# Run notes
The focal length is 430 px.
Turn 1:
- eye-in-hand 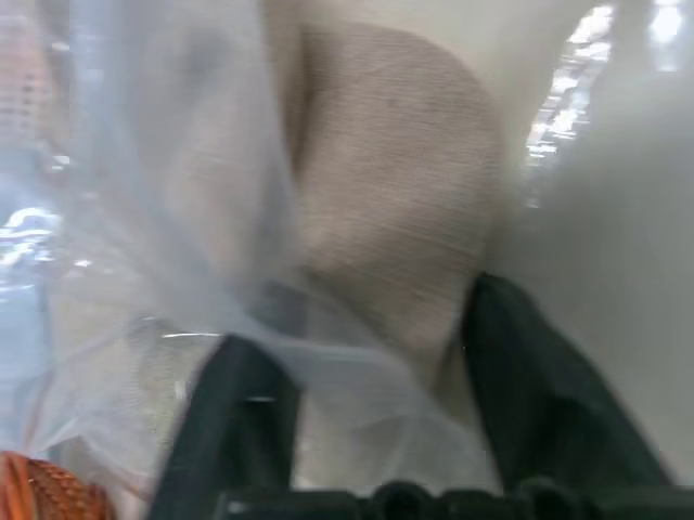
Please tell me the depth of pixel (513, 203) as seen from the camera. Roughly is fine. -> Around 9 centimetres.
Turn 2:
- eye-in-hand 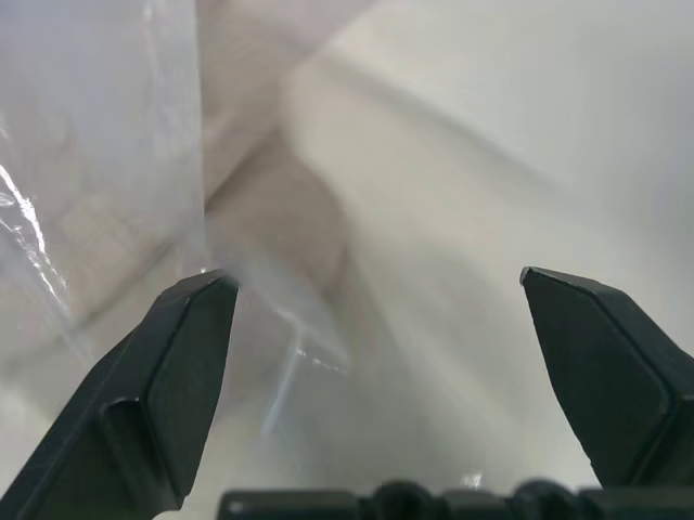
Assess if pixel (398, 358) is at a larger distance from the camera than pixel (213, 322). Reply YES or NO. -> YES
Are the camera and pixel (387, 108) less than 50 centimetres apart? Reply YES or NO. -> YES
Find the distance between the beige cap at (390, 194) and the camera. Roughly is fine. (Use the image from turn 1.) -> 8 centimetres or so.
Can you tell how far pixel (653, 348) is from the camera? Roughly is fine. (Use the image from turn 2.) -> 7 centimetres from the camera.
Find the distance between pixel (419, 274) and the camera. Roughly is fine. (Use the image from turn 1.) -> About 8 centimetres from the camera.
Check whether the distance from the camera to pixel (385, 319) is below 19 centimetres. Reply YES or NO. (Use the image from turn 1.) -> YES
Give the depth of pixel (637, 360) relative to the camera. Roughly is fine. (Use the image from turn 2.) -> Its depth is about 6 centimetres.
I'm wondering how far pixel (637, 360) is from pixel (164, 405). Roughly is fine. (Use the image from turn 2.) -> Just about 7 centimetres.
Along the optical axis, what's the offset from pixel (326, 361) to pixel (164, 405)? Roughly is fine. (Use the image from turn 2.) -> Approximately -9 centimetres.
